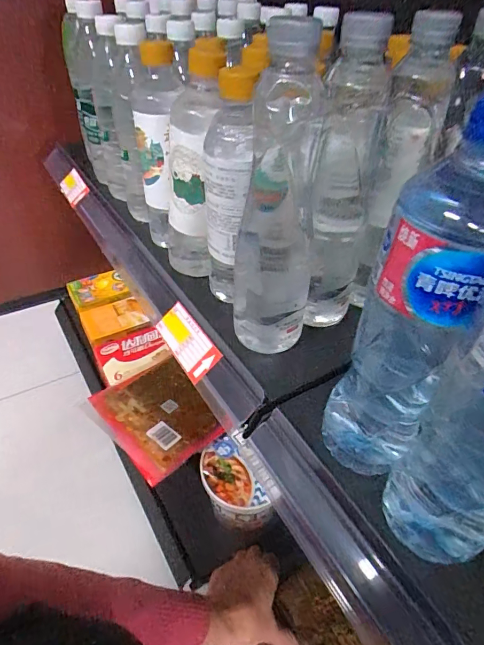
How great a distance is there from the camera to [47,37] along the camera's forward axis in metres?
0.50

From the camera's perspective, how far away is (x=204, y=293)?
0.46 metres

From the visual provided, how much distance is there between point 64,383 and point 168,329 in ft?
1.63

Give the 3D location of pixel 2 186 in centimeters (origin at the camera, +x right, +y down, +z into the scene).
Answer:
(-47.3, -26.8, 81.7)

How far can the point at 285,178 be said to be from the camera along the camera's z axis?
317 mm

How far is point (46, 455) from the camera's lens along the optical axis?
754mm

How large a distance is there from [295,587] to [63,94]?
755 millimetres

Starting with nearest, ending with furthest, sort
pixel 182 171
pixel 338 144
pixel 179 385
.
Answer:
pixel 338 144
pixel 182 171
pixel 179 385

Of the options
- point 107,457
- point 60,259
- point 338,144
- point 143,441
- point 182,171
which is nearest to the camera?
point 338,144

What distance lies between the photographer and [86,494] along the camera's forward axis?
2.388 feet

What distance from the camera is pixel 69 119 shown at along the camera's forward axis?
0.68 meters

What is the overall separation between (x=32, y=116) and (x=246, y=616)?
776mm

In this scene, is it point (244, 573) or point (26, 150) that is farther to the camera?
point (26, 150)

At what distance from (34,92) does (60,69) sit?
0.10 meters

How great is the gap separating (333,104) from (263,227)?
10.3 centimetres

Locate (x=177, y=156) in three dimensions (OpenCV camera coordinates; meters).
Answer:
(-0.060, -0.155, 0.386)

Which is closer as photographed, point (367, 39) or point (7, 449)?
point (367, 39)

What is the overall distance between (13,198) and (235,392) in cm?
73.0

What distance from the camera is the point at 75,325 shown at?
807 mm

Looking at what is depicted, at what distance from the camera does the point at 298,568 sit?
0.52 meters

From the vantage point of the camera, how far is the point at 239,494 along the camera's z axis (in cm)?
49.6

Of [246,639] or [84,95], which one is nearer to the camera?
[246,639]

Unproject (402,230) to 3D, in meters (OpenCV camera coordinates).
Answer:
(0.073, -0.042, 0.189)
